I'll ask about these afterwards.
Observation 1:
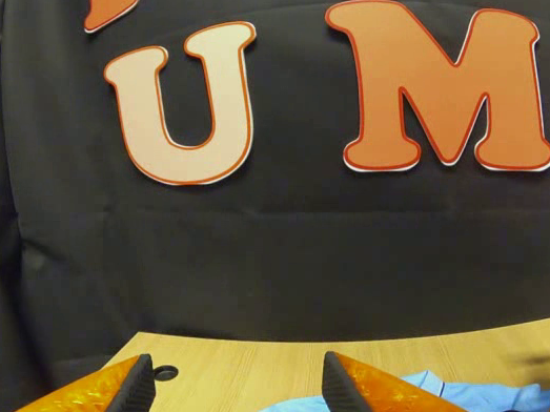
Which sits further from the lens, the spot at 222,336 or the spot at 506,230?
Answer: The spot at 222,336.
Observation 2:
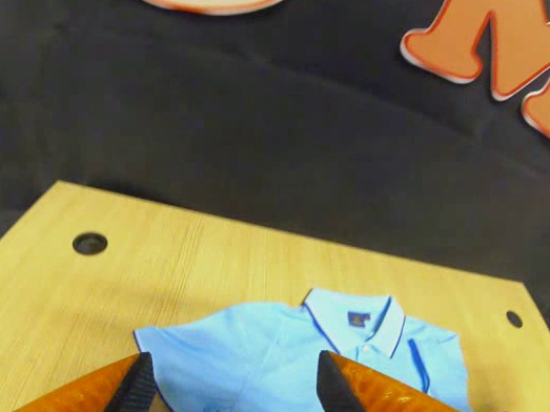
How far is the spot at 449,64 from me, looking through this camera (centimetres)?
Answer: 39.2 centimeters.
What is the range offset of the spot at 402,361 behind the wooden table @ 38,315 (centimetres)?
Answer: 9.4 centimeters.
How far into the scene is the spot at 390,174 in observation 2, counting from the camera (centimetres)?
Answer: 53.5 centimeters.
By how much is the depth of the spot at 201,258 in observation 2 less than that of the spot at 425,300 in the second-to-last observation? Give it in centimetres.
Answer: 7.7 centimeters.
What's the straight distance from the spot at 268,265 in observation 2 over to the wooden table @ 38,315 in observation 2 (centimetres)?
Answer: 36.1 centimeters.
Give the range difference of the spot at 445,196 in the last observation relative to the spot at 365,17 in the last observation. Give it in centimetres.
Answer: 16.4 centimeters.
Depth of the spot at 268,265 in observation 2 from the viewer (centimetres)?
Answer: 54.1 centimeters.
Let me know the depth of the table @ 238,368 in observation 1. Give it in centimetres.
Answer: 57.6 centimeters.
